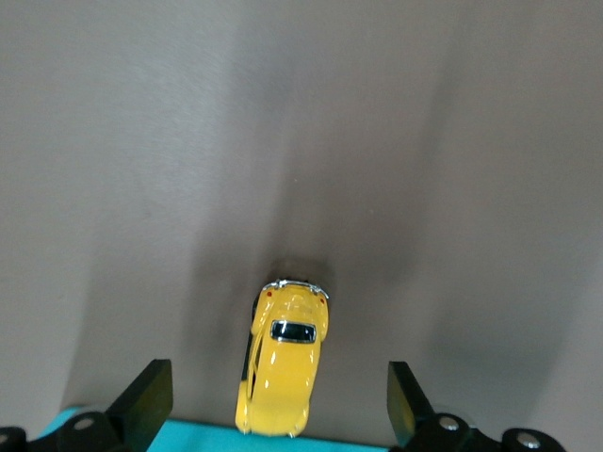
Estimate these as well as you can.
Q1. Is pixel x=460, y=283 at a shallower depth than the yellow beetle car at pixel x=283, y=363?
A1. No.

